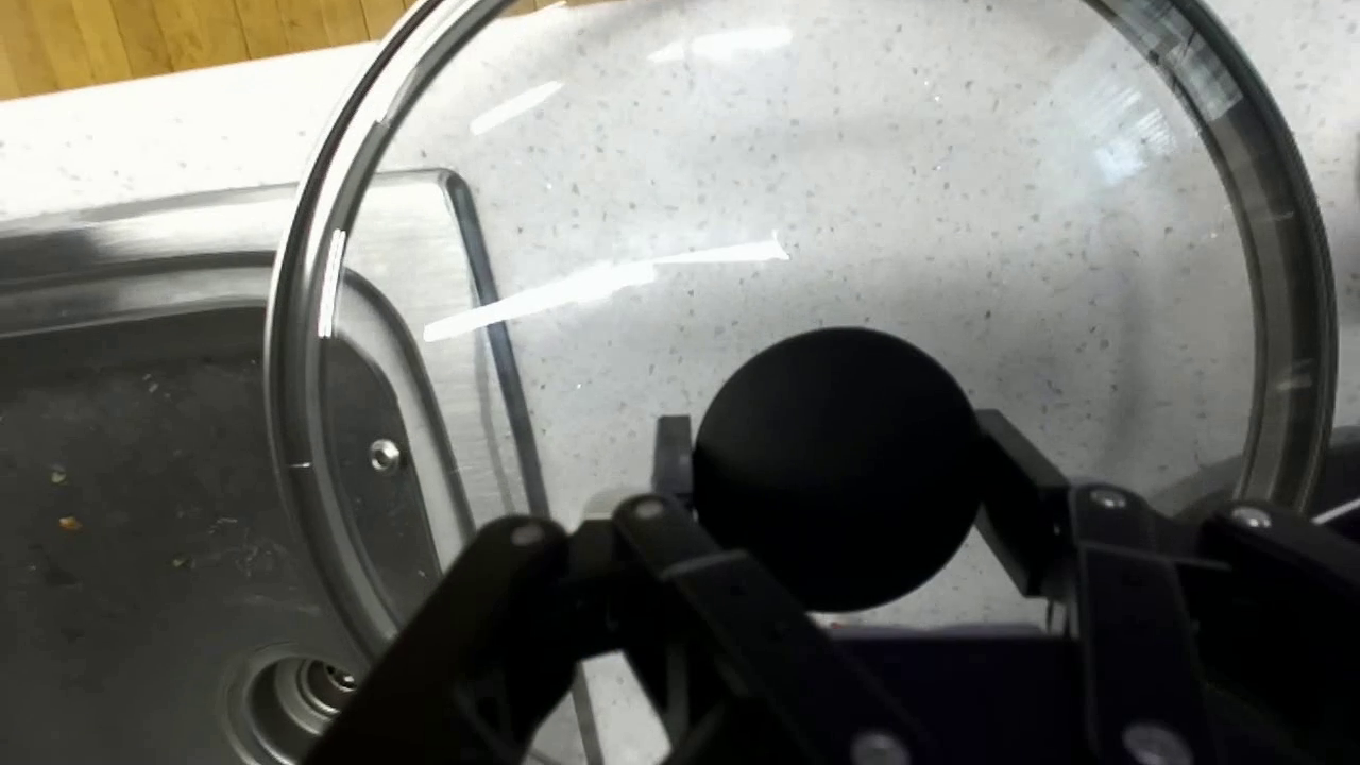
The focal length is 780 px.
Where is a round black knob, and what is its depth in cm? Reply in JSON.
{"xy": [835, 469], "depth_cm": 14.9}
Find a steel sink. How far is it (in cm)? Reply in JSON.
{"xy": [192, 425], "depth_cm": 43.7}
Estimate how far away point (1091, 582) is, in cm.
9.2
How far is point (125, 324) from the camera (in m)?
0.29
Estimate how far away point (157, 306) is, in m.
0.29
